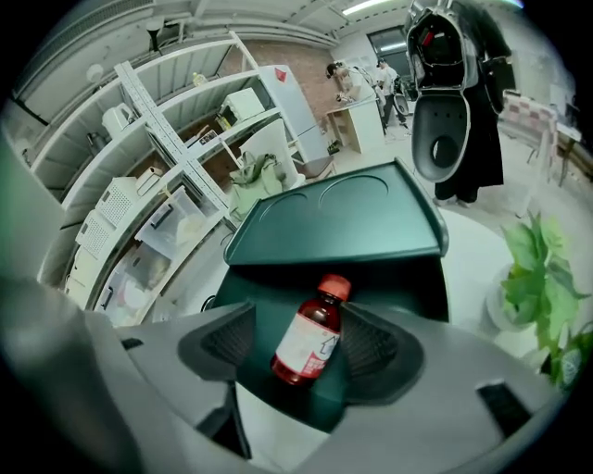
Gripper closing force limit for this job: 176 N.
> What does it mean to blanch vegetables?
Boil briefly, then cool in ice water
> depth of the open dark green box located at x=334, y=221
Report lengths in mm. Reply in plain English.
About 138 mm from the camera.
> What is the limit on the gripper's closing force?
The closing force limit is 176 N.
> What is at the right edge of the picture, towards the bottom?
It is a plant with green leaves.
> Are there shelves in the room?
Yes, there are white shelves in the room.
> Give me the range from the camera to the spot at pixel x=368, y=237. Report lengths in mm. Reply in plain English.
Looks like 107 mm.
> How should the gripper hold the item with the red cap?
Grip it gently but firmly around its sides, keeping the cap free of pressure.
